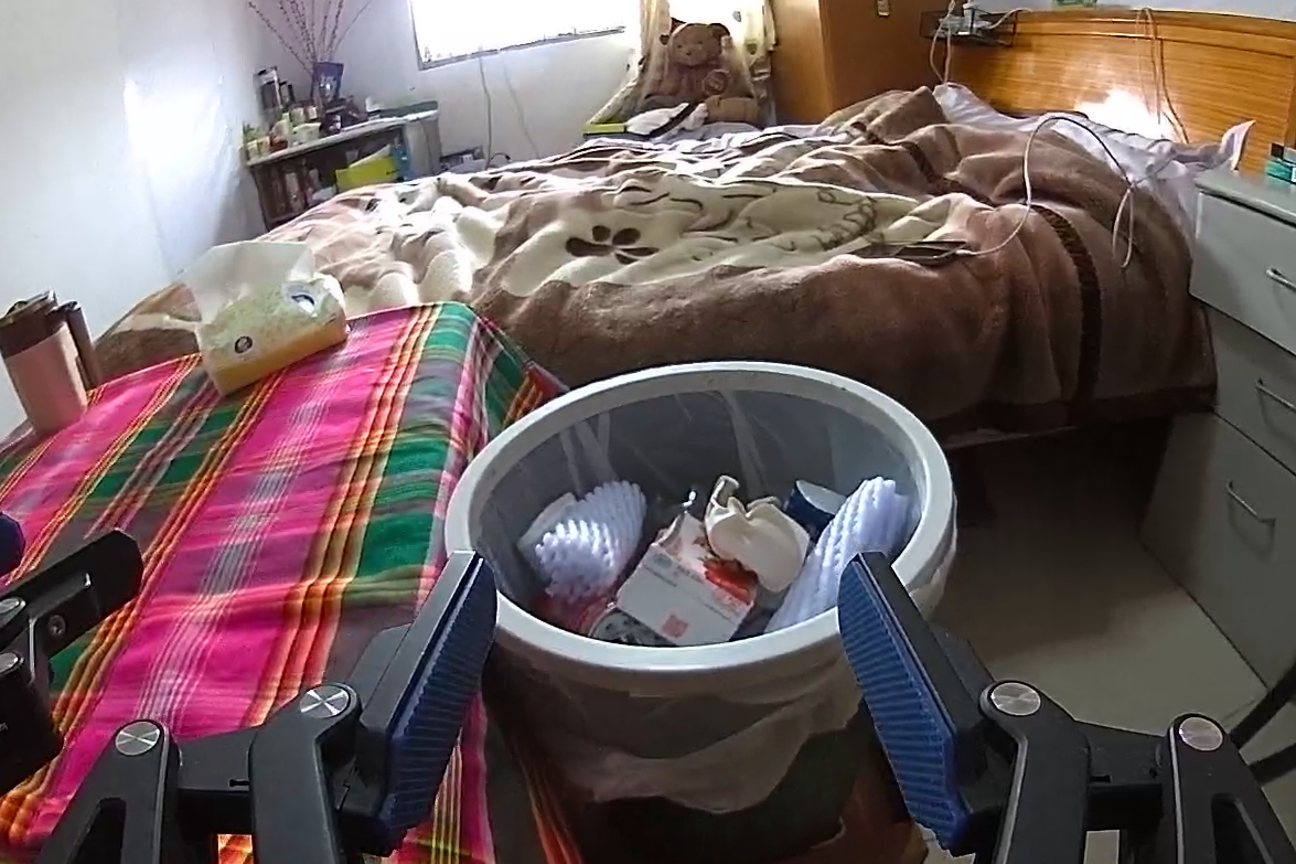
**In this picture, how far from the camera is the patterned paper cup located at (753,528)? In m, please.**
0.305 meters.

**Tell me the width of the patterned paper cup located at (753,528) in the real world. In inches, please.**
1.3 inches.

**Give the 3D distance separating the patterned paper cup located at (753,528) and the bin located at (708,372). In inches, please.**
5.4 inches.

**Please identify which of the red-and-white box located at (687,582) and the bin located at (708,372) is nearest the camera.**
The red-and-white box.

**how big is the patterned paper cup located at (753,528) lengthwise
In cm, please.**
5.2 centimeters.

